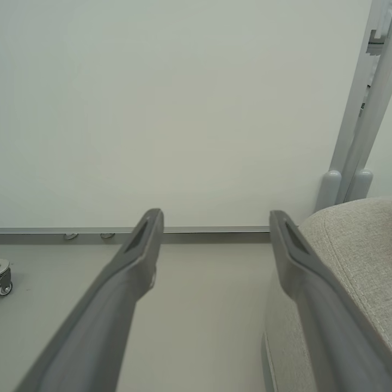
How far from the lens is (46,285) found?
0.646m

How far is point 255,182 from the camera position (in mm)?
598

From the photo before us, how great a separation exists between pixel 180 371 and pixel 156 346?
0.066m

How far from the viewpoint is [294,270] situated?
8.0 centimetres

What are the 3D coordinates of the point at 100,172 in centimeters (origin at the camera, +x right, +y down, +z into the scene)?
(-21.1, -5.1, 59.9)

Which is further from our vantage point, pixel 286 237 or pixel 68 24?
pixel 68 24

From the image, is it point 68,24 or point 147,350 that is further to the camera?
point 147,350

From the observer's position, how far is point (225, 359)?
1.604 ft

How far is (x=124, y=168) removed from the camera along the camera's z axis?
0.590 m

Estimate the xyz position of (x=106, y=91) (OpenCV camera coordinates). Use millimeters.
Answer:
(-167, -194, 499)

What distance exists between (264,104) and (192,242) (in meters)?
0.415

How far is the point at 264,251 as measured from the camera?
27.54 inches

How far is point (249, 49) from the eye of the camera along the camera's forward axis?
1.473ft

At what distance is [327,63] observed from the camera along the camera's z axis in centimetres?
45.6

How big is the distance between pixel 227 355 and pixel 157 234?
0.489 metres

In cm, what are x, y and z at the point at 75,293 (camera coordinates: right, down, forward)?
(-27.9, 22.7, 62.5)

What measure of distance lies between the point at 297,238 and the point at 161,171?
0.517m

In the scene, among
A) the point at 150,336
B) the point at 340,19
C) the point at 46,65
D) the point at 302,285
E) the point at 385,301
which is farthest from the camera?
the point at 150,336

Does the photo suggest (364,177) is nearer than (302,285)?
No

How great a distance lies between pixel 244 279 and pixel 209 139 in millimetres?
339

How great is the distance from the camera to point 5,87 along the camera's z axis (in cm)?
49.9

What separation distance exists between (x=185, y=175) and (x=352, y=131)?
0.358 m

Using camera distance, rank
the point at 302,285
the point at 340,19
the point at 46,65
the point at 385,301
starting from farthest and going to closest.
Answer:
the point at 46,65, the point at 340,19, the point at 385,301, the point at 302,285
